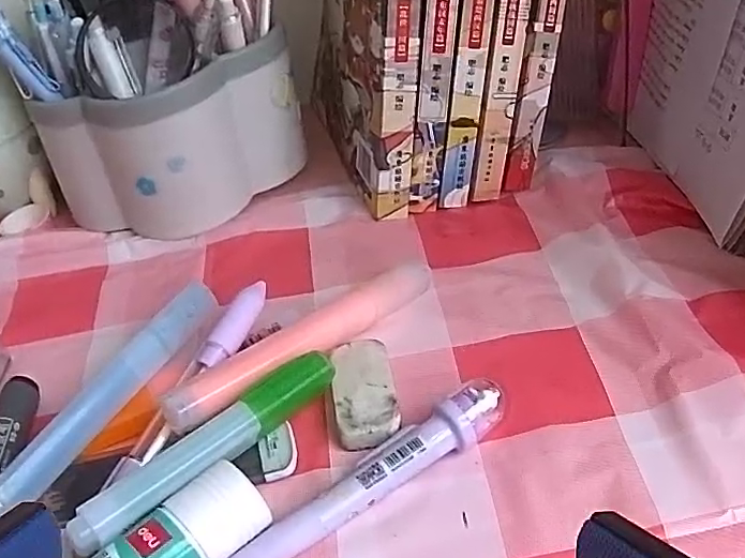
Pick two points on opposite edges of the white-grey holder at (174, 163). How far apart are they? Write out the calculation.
Real span ≈ 13.9 cm
Edge pixels: (59, 183), (300, 113)
Span in the image = √((300 − 59)² + (183 − 113)²) = 251 px
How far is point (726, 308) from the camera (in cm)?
31.8
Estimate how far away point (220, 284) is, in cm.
39.5
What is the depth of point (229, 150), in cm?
40.8
